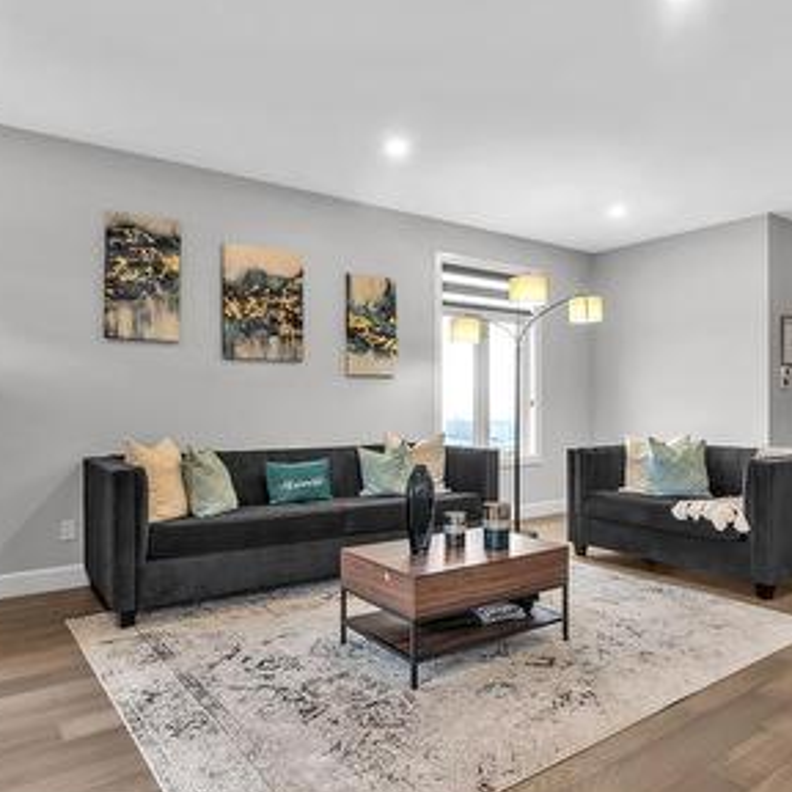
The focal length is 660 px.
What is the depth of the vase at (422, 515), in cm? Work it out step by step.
Endpoints: (420, 464), (420, 554)
Physical span ≈ 39.7 cm
Apparent span = 554 - 464 = 90 px
Distance = focal length * physical span / apparent span = 660 * 39.7 / 90 = 291.1 cm
